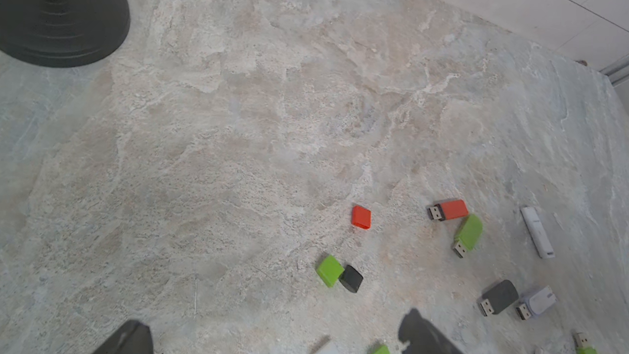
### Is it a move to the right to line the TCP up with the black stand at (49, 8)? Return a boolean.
false

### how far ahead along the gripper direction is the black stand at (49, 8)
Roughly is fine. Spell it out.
nine inches

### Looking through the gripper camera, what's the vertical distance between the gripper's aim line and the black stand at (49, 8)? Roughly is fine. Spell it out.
up by two inches

